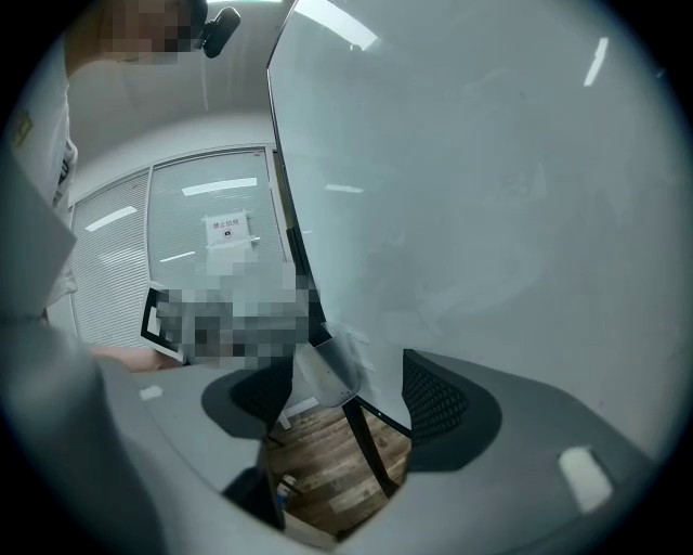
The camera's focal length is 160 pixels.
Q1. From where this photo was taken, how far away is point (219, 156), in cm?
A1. Point (219, 156) sits about 102.4 centimeters away.

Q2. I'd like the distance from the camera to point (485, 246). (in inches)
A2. Depth: 2.8 inches.

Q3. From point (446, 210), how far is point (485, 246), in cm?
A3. They're about 3.0 centimeters apart.

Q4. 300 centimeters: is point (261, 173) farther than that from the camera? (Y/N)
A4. N

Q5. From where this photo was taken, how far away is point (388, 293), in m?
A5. Somewhere near 0.138 meters.

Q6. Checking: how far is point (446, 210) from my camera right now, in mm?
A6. Depth: 83 millimeters.

